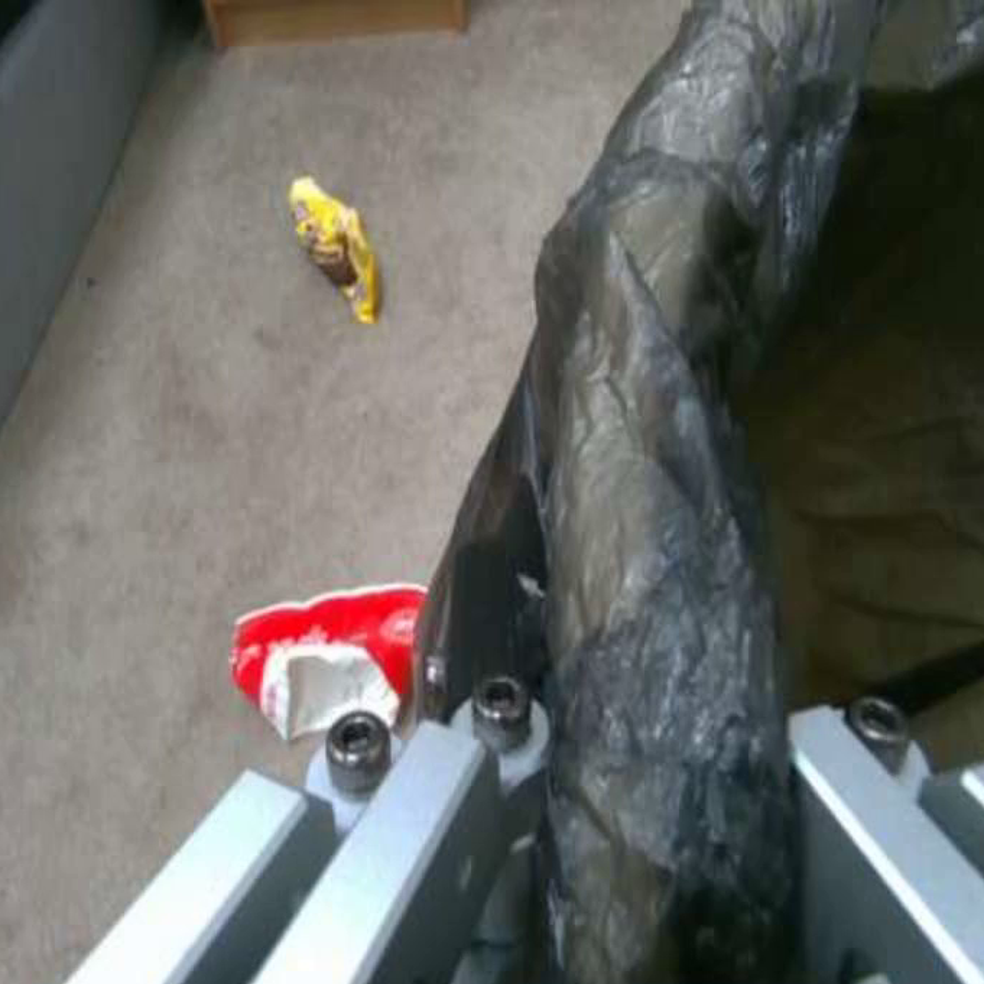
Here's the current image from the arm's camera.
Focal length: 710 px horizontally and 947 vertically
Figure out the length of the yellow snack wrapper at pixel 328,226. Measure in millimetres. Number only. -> 165
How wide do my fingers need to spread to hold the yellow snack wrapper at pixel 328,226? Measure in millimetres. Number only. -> 60
